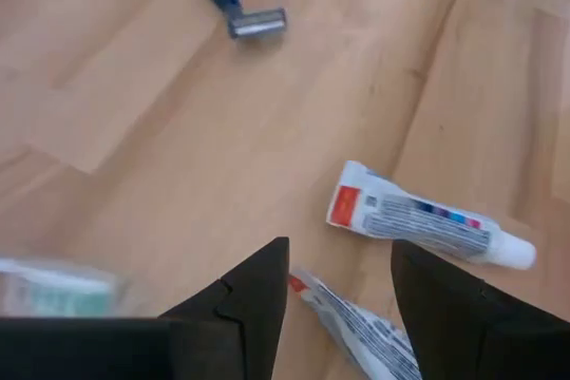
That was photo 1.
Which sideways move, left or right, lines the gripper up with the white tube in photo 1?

Right

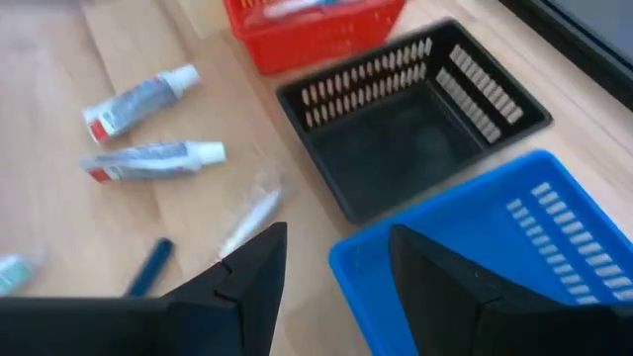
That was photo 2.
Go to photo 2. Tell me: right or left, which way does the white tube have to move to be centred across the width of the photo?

Right

